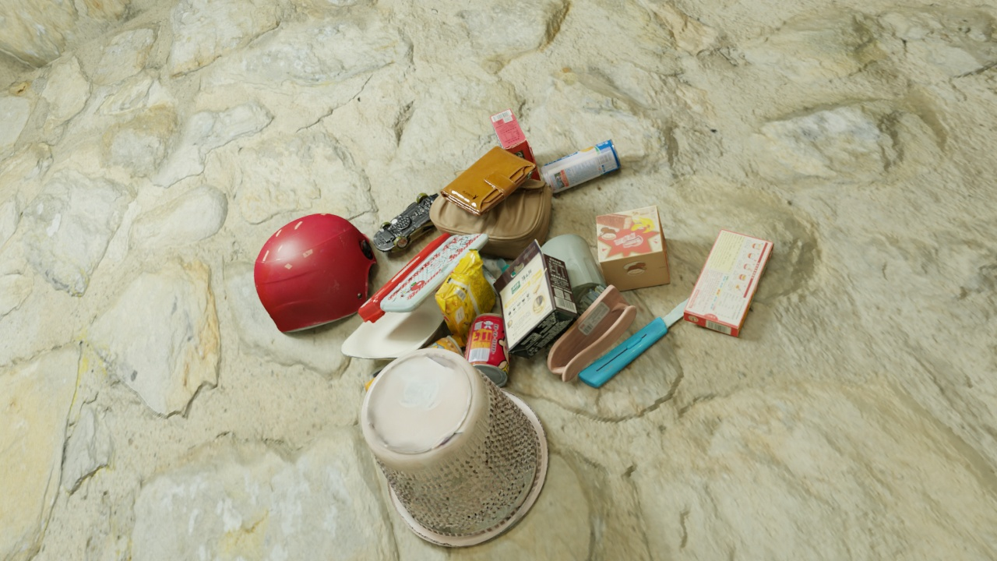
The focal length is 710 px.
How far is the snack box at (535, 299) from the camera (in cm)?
101.7
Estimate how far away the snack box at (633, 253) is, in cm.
106.6
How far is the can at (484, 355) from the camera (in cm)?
104.5
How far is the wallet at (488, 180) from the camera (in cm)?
115.9
